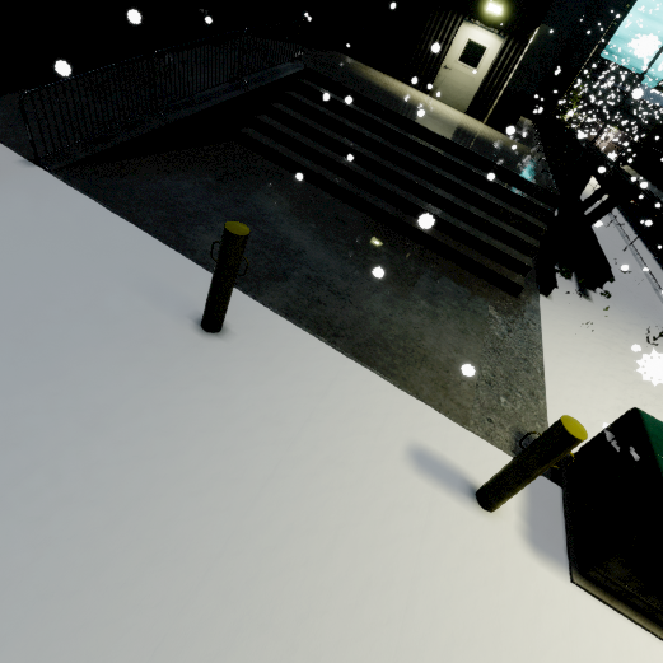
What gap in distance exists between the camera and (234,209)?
6.13 metres

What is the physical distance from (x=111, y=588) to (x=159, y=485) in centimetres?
62

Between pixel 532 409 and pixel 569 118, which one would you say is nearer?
pixel 532 409

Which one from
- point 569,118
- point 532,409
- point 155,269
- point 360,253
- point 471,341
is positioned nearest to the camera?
point 155,269

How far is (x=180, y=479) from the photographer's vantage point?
116 inches

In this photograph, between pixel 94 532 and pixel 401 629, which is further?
pixel 401 629

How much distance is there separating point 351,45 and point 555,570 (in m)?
16.6

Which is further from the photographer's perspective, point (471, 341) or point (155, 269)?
point (471, 341)

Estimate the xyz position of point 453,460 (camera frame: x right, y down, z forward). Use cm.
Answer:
(117, 122, 400)

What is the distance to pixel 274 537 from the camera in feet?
9.51

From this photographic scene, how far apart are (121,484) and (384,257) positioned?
516cm

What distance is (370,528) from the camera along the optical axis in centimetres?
319

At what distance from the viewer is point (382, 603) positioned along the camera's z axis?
2.84 m

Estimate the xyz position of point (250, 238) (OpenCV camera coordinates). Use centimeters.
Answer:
(-115, -133, 568)

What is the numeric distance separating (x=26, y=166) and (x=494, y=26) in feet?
46.6

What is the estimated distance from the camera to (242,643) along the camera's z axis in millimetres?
2416

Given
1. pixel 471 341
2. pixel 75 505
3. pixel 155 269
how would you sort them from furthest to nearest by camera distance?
pixel 471 341
pixel 155 269
pixel 75 505

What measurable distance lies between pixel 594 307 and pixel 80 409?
9820mm

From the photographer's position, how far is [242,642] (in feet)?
7.94

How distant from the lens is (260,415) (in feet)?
11.6

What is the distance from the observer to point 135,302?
12.9 feet

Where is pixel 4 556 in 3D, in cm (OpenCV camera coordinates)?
(-177, 121, 229)

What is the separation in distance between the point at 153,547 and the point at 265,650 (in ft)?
2.88
